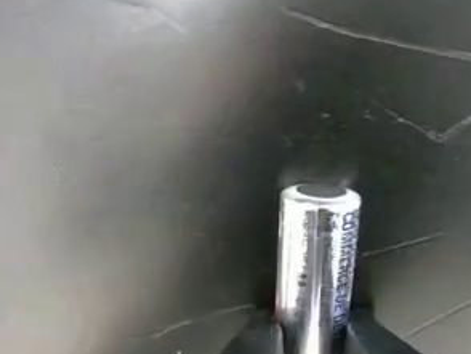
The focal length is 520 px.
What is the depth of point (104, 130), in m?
0.092
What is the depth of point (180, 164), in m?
0.094
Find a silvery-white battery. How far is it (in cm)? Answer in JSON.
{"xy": [318, 221], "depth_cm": 8.8}
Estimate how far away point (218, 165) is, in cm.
9.3
